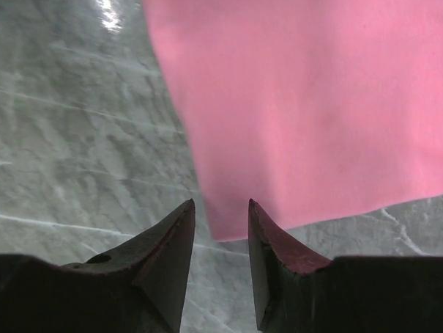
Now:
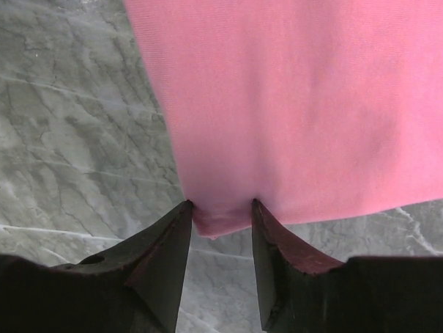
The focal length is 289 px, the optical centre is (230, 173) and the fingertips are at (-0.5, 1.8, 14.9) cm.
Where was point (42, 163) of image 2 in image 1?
[86, 171]
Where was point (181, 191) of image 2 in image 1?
[195, 195]
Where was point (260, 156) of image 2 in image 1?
[262, 165]
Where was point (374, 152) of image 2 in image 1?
[355, 160]
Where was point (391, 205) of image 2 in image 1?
[374, 206]
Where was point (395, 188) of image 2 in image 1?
[376, 190]
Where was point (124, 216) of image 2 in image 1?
[149, 216]
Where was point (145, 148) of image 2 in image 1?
[167, 159]
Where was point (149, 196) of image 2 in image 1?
[169, 199]
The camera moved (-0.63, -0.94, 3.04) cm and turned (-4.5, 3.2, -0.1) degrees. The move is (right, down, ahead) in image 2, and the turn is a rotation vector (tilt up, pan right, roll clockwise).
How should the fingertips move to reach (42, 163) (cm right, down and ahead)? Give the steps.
Match in image 1: (86, 171)
Lens distortion: small
With the camera's turn undone = (86, 171) rotated by (4.5, -3.2, 0.1) degrees = (65, 148)
Shift in x = 65 - 42 = 23 px
Pixels from centre = 65 - 230 = -165 px
Depth = (focal length · move right - pixels from centre · move ahead) / shift = (289 · (-0.63) - (-165) · 3.04) / 23 = (-182.07 - (-501.6)) / 23 = 319.53 / 23 = 13.9 cm
Right of the camera ≈ -9.2 cm
Down from the camera ≈ -0.5 cm
From the fingertips = (right, down, depth) - fingertips = (-9.2, -0.5, 13.9) - (-0.5, 1.8, 14.9) = (-8.7, -2.3, -1.0) cm
Would closing now pinch that exact spot? no
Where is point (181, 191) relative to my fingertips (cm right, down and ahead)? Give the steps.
Match in image 1: (195, 195)
Lens distortion: small
With the camera's turn undone = (195, 195) rotated by (4.5, -3.2, 0.1) degrees = (179, 172)
Shift in y = 172 - 191 = -19 px
Pixels from centre = 172 - 173 = -1 px
Depth = (focal length · move down - pixels from centre · move ahead) / shift = (289 · (-0.94) - (-1) · 3.04) / (-19) = (-271.66 - (-3.04)) / (-19) = -268.62 / (-19) = 14.1 cm
Right of the camera = (x - centre x) · depth / focal length = (181 - 230) · 14.1 / 289 = -2.4 cm
Down from the camera = (y - centre y) · depth / focal length = (191 - 173) · 14.1 / 289 = 0.9 cm
From the fingertips = (right, down, depth) - fingertips = (-2.4, 0.9, 14.1) - (-0.5, 1.8, 14.9) = (-1.9, -0.9, -0.8) cm
Would closing now pinch that exact spot? maybe
